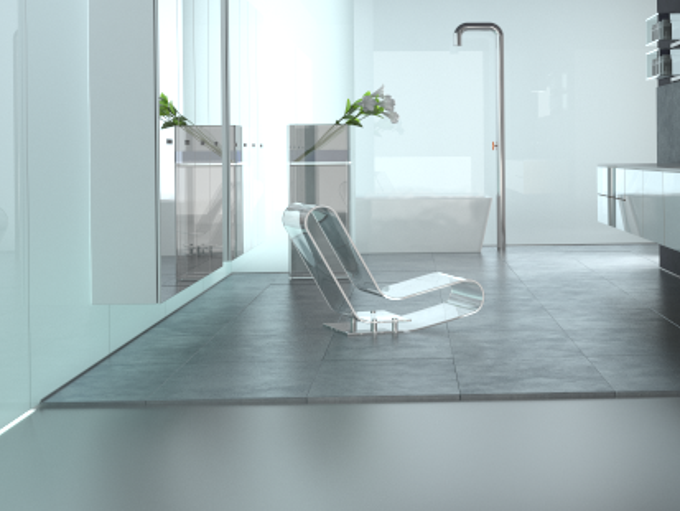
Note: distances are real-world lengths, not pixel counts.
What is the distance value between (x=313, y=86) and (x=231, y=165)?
3.28 metres

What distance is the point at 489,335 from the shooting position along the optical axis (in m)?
9.65

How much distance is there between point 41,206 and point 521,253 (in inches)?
415

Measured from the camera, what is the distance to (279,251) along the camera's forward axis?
15.0 m

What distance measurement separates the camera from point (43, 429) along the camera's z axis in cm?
682

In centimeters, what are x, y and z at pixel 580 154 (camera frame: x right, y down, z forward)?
(310, -130, 1861)

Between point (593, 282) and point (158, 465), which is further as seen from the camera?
point (593, 282)

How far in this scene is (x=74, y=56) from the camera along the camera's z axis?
8152 millimetres

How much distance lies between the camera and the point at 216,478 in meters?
5.69

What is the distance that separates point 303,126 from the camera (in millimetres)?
14129

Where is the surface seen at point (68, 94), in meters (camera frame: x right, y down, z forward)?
(-1.45, -0.87, 8.00)

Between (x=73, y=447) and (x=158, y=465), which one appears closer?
(x=158, y=465)

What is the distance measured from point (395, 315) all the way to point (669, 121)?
5059mm

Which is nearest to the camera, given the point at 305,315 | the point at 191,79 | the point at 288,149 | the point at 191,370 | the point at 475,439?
the point at 475,439

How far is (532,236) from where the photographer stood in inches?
737

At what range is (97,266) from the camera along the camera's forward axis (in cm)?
856

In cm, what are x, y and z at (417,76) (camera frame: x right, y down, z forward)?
(99, -229, 1863)

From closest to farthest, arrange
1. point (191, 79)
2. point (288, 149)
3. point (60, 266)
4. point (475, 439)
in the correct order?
point (475, 439), point (60, 266), point (191, 79), point (288, 149)

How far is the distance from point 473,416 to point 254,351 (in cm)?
253

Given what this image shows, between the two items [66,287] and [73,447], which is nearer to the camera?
[73,447]

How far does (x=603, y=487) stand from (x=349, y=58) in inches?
392

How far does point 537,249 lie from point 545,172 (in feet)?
4.21

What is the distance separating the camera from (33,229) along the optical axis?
731 centimetres
